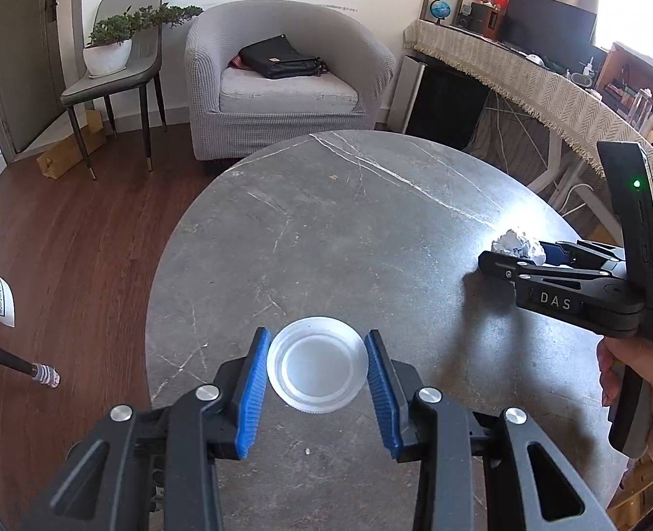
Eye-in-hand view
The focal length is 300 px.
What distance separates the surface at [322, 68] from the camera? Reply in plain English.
The estimated depth of the surface at [322, 68] from the camera is 1015 millimetres.
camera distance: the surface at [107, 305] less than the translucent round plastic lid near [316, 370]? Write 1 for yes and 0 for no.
0
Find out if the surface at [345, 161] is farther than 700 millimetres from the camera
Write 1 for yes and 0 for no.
0
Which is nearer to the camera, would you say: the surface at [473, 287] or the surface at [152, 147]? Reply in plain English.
From the camera's viewpoint, the closer of the surface at [473, 287] and the surface at [152, 147] is the surface at [473, 287].
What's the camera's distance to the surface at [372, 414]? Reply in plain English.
Relative to the camera, the surface at [372, 414] sits at a depth of 145 millimetres.
